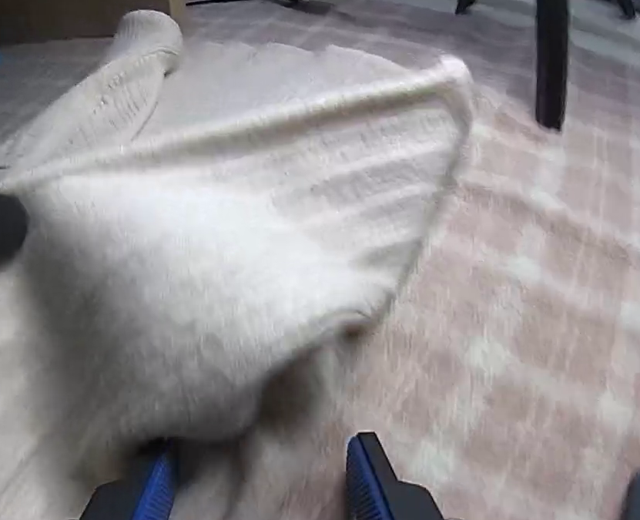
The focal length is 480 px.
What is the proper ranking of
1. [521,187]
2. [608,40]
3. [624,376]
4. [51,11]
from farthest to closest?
[51,11], [608,40], [521,187], [624,376]

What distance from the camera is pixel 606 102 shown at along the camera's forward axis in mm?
236

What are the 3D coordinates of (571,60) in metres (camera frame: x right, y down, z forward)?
(0.173, -0.140, 0.270)

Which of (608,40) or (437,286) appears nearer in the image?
(437,286)

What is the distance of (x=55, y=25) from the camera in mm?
414

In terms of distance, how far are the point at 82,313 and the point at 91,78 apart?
0.190 meters

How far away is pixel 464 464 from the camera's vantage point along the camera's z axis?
12.2 centimetres

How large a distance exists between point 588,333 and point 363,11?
29.5cm

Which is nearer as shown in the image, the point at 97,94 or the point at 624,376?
the point at 624,376

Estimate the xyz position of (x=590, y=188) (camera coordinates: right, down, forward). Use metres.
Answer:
(0.124, -0.036, 0.190)

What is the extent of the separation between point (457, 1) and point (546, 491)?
0.348m

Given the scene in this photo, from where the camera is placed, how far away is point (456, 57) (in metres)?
0.275

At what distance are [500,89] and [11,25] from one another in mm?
557

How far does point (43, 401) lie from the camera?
4.47 inches

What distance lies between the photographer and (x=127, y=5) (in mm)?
356

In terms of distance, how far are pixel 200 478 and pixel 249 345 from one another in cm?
4.7

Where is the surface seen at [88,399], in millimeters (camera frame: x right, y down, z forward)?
(-61, 36, 111)

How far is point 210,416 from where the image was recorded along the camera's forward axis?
110mm

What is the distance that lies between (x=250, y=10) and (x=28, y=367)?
0.352 meters

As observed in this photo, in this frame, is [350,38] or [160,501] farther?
[350,38]

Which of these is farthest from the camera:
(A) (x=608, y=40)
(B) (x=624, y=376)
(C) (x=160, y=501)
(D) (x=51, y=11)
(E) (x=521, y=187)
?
(D) (x=51, y=11)

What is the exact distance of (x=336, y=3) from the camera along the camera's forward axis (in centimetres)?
35.5

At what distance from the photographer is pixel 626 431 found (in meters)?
0.120
